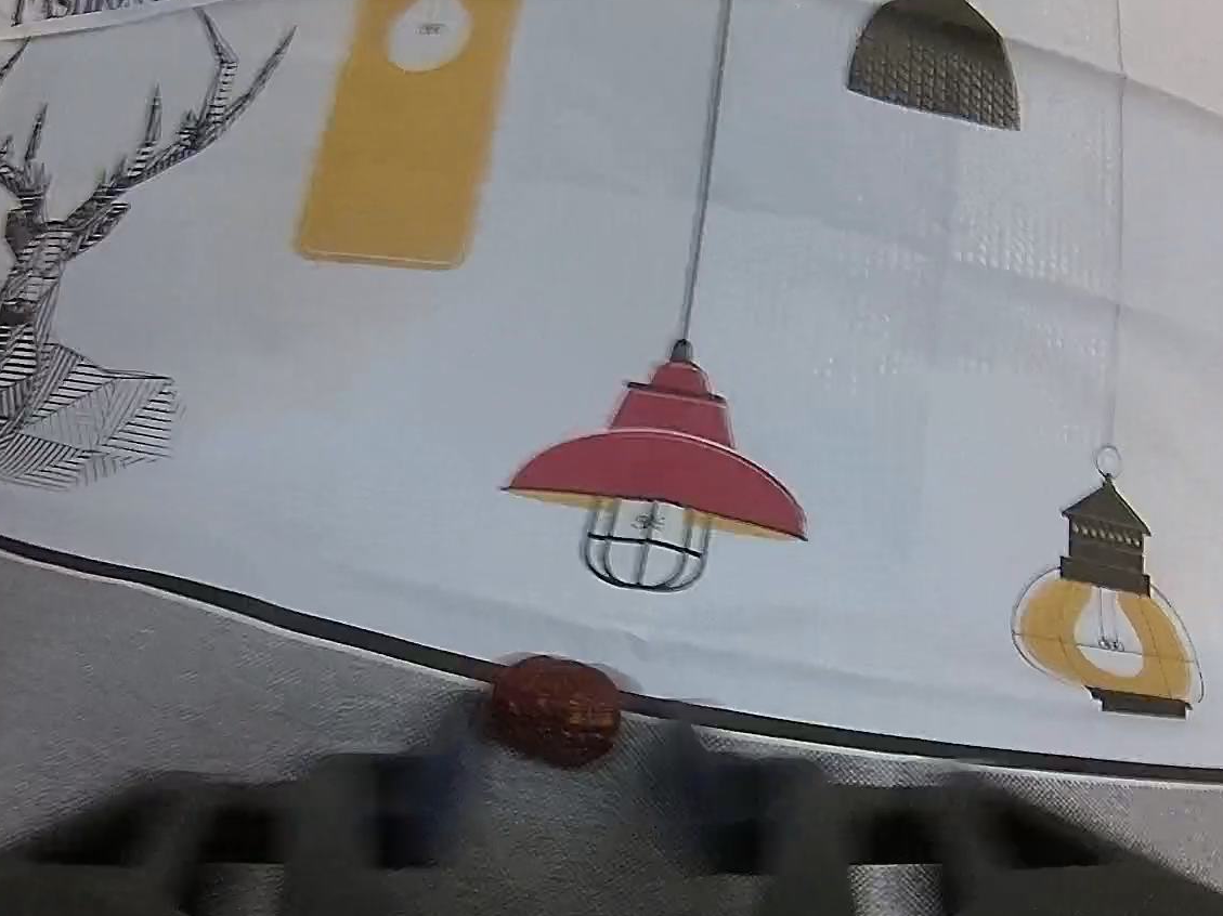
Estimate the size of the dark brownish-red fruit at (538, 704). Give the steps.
True size ≈ 2.7 cm
Endpoints: (493, 691), (618, 729)
Size in the image = √((618 − 493)² + (729 − 691)²) = 131 px
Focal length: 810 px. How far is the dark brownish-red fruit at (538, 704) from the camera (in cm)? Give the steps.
Distance = focal length × true size / size in the image = 810 × 2.7 / 131 = 16.7 cm
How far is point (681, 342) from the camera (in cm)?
22.5
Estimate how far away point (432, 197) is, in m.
0.23
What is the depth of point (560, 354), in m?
0.23
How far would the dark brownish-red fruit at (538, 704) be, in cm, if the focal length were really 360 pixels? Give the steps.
Distance = focal length × true size / size in the image = 360 × 2.7 / 131 = 7.4 cm
